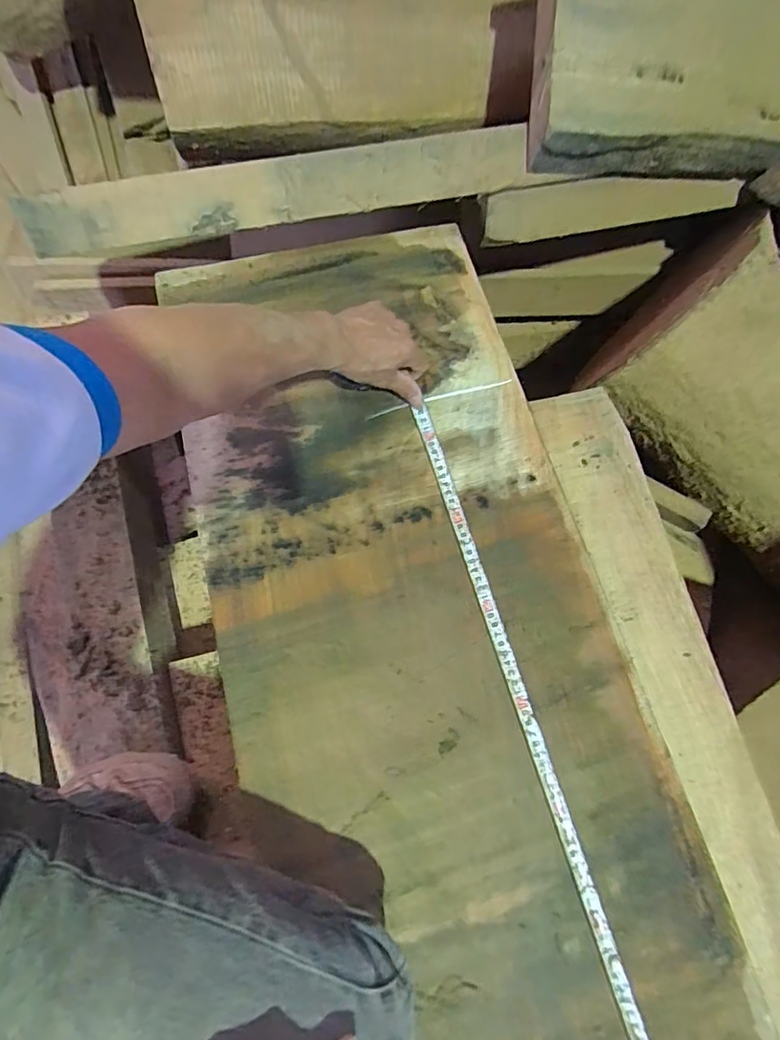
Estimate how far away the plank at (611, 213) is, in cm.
67.6
